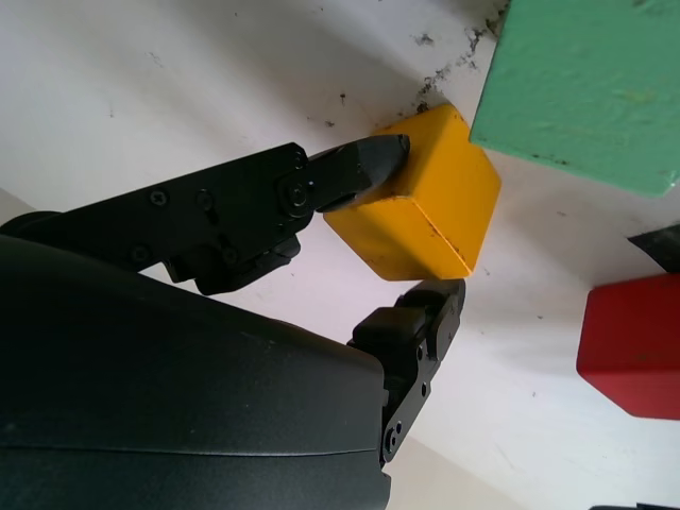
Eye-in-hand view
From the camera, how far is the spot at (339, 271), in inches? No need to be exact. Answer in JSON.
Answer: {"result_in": 12}
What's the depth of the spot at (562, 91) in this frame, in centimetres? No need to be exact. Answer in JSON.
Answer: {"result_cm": 9}
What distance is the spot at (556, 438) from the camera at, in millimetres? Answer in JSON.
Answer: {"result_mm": 364}
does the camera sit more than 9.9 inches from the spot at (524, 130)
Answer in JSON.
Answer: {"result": false}
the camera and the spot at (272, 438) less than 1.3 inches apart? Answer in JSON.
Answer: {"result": false}
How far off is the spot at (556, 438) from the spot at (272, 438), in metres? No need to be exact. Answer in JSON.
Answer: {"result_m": 0.38}
